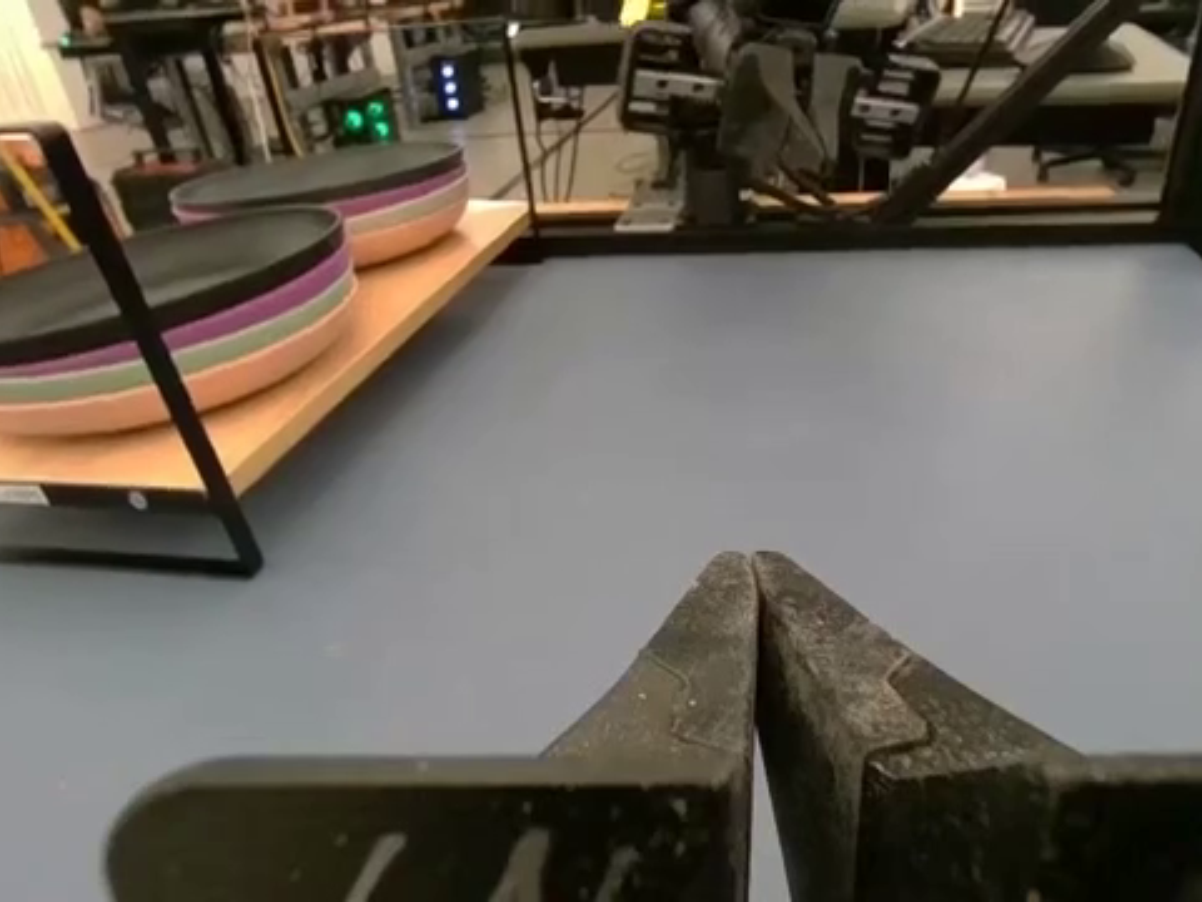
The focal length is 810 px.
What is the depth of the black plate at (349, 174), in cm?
50.9
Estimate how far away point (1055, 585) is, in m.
0.31
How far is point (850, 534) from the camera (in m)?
0.34
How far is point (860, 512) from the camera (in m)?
0.36
